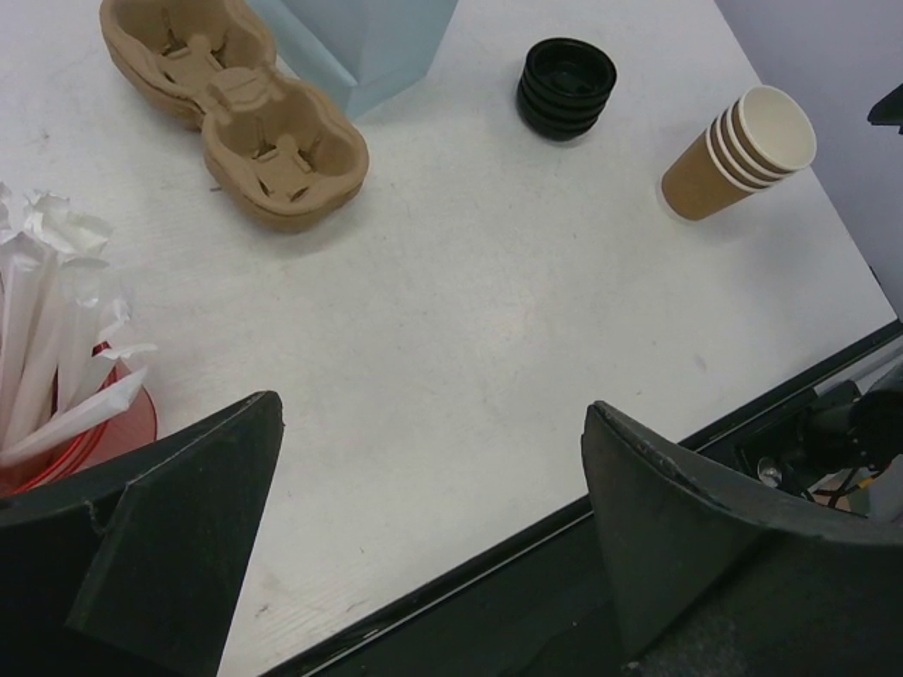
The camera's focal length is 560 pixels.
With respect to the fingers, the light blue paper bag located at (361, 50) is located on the left.
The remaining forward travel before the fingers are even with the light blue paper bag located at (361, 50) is 35.5 centimetres.
